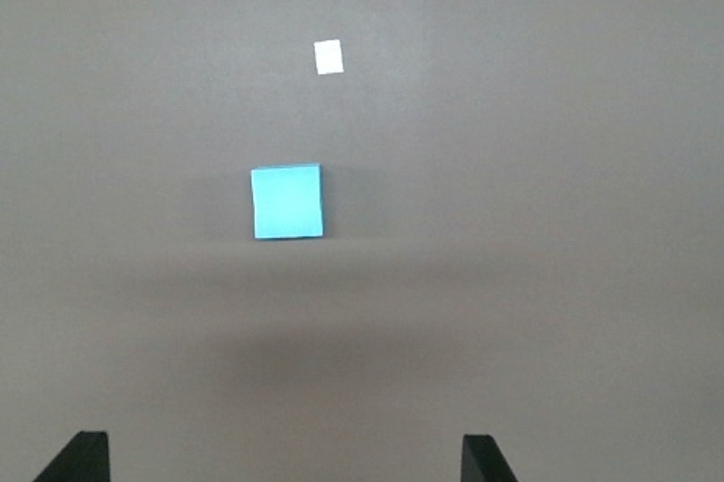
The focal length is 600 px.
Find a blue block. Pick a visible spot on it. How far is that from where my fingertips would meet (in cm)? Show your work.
Where the fingertips would meet: pixel (288, 446), depth ~ 16.4 cm
Blue block: pixel (284, 190), depth ~ 53.6 cm
Ahead = object depth - fingertip depth = 53.6 - 16.4 = 37.2 cm
Right of the fingertips ~ -2.6 cm
Down from the fingertips ~ -8.8 cm
Total distance = sqrt(ahead**2 + right**2 + down**2) = sqrt(37.2**2 + (-2.6)**2 + (-8.8)**2) = 38.3 cm
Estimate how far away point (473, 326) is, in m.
0.593
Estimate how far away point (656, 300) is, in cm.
58.7
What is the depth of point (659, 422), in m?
0.606
